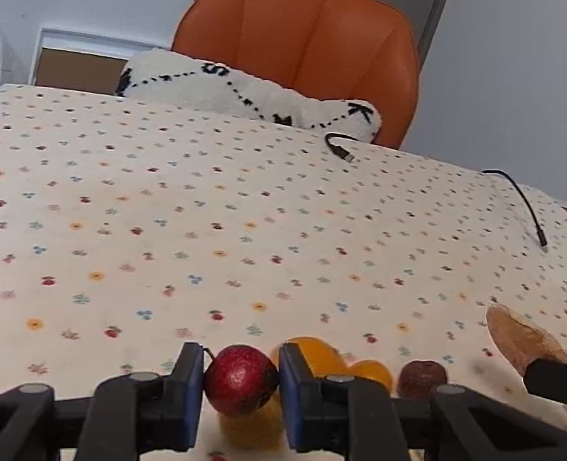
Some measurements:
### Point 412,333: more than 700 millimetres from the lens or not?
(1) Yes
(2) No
2

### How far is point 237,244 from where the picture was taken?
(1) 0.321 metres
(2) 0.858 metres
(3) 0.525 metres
1

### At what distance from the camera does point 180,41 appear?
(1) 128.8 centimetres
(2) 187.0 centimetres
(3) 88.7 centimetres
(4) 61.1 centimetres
3

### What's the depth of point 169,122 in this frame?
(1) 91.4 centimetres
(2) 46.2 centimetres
2

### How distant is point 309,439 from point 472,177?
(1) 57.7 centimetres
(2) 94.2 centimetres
1

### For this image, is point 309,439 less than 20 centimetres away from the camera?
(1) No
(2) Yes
2

